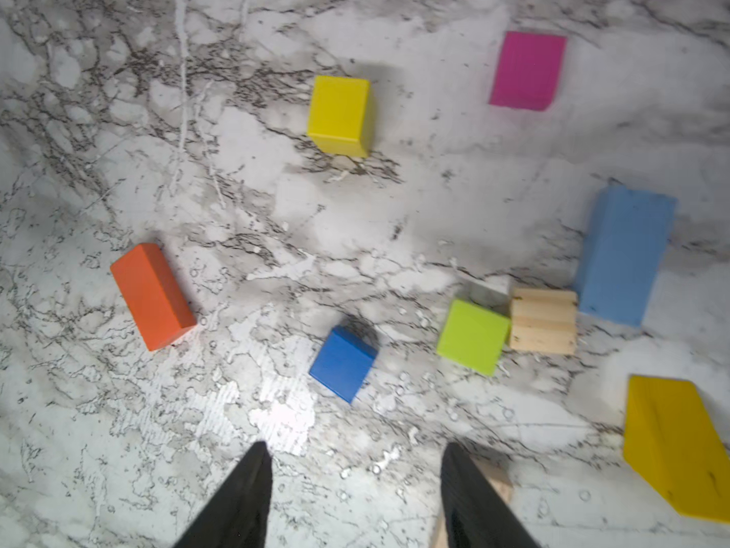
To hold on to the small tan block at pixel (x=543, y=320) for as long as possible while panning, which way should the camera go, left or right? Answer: right
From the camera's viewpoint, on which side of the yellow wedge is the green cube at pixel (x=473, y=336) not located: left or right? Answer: right
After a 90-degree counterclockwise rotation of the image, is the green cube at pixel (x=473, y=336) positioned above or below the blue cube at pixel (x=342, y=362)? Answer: above
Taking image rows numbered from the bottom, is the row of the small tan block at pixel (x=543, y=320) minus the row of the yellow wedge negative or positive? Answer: positive
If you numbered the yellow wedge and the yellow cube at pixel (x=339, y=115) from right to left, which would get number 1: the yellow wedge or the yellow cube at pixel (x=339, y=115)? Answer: the yellow wedge
